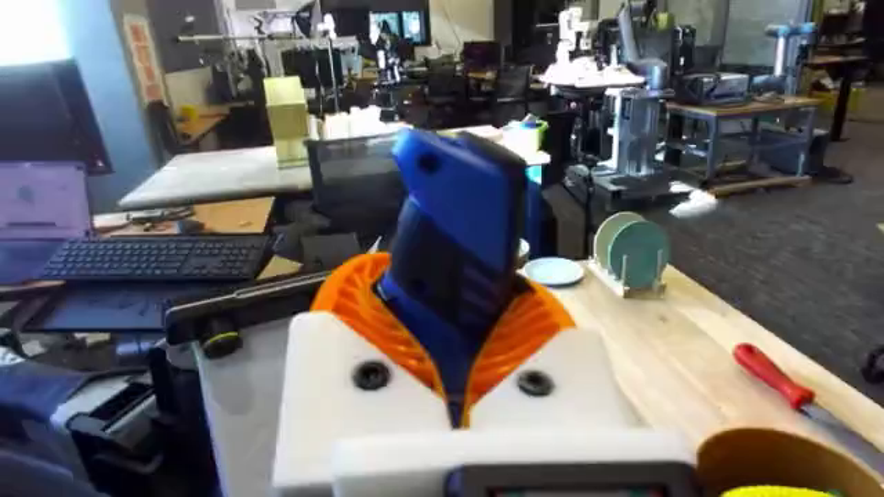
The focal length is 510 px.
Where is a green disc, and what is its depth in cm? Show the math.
Position in the image: (640, 243)
Edges: (617, 275), (662, 230)
Apparent span = sqrt((662 - 617)^2 + (275 - 230)^2) = 64 px
Physical span: about 10.9 cm
Depth = focal length * physical span / apparent span = 510 * 10.9 / 64 = 86.9 cm
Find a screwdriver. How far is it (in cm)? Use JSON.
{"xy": [753, 359], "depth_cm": 64.2}
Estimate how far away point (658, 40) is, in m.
4.18
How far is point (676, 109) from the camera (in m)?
4.30
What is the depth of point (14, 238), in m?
1.50
